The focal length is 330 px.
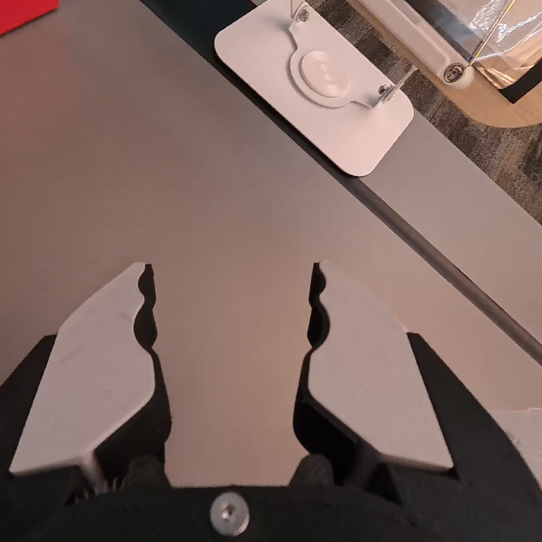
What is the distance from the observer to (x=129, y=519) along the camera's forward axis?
4.6 centimetres

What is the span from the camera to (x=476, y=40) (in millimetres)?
248

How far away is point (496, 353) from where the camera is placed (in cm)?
37.9

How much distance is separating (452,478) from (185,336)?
0.224 m

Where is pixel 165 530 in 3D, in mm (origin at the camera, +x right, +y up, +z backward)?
(-16, -38, -45)

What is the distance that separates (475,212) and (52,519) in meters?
0.491

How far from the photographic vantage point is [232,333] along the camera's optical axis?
0.905 ft

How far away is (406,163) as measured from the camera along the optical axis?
1.381 ft

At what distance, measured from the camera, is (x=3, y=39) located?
0.908ft

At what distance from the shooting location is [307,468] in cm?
5.9

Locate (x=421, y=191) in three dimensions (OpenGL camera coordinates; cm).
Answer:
(17.1, 9.1, -41.5)

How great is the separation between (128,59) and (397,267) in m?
0.342

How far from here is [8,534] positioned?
0.045 metres

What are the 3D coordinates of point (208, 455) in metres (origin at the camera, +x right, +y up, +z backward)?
(-0.049, -0.139, -0.239)

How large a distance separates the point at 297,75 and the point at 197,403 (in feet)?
1.181

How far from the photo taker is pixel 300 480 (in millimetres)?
58
